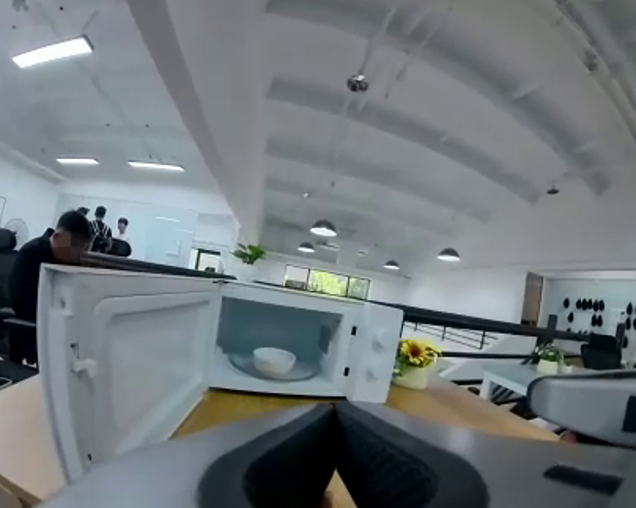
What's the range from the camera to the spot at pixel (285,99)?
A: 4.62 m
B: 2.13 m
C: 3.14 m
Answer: C
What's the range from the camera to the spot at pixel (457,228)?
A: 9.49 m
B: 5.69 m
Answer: B
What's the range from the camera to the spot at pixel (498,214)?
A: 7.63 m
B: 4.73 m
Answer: B
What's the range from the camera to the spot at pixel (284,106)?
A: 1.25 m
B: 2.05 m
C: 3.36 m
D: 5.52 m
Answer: C
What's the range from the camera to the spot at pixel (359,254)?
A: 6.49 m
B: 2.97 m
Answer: A
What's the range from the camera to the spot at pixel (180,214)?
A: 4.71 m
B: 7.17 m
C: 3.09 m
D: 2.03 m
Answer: A
